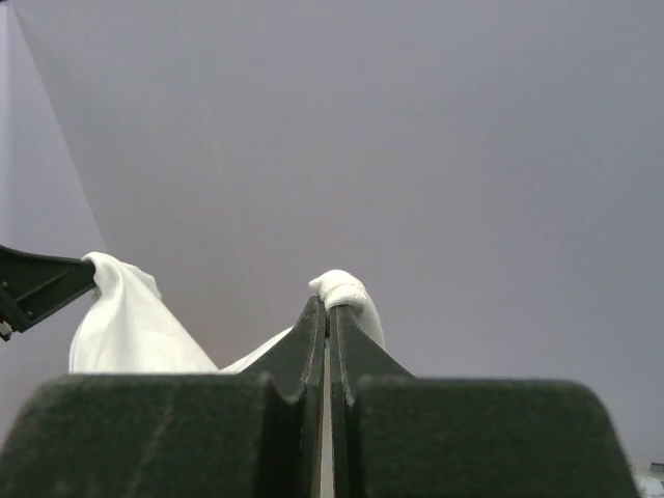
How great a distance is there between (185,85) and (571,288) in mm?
773

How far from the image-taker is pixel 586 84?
54.4 cm

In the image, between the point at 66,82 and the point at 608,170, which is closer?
the point at 608,170

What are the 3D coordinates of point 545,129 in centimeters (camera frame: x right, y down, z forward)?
(30.7, -18.0, 58.4)

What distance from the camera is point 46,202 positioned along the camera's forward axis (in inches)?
34.24

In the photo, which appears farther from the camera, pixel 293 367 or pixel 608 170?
pixel 608 170

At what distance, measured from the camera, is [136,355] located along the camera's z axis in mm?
358

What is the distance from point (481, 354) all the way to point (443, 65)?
0.511 metres

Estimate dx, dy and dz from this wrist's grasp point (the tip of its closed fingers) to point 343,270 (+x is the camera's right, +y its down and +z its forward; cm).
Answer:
(2.4, 1.3, 65.0)

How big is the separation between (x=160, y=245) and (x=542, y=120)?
0.811m

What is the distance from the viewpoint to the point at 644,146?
54.9 centimetres

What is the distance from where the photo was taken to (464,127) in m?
0.621

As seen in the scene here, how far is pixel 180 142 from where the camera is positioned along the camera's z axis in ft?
2.683

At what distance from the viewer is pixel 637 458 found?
2.422 ft

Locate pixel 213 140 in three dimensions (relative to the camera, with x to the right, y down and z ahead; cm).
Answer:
(-23.1, -21.9, 78.9)

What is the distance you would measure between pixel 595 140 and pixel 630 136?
4.1 cm

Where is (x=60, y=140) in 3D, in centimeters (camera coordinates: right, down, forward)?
(-60.6, -25.2, 89.9)

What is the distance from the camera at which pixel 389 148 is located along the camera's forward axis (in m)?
0.675

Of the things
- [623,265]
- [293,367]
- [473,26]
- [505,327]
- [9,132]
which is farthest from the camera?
[9,132]

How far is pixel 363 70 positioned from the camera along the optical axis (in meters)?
0.639

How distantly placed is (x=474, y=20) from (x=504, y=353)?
556mm

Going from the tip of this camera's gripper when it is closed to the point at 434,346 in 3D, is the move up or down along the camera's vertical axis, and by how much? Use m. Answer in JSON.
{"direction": "down", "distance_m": 0.162}

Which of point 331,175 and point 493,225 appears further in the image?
point 331,175

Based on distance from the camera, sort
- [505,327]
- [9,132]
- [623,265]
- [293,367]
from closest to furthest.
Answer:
[293,367] < [623,265] < [505,327] < [9,132]

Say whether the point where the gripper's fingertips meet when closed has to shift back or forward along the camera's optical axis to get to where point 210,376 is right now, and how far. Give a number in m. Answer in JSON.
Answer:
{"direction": "back", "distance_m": 0.114}

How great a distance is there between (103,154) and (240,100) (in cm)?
38.4

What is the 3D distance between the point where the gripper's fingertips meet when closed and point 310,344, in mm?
53
